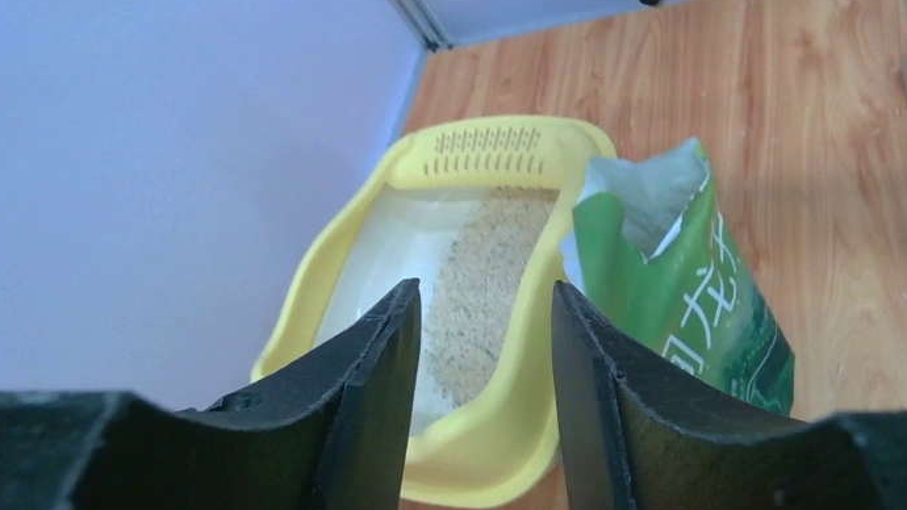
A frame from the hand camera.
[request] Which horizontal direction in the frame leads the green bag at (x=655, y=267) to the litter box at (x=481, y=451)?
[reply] left
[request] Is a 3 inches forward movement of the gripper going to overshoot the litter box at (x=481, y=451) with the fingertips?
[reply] yep
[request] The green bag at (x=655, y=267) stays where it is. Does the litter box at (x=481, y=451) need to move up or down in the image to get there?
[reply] up
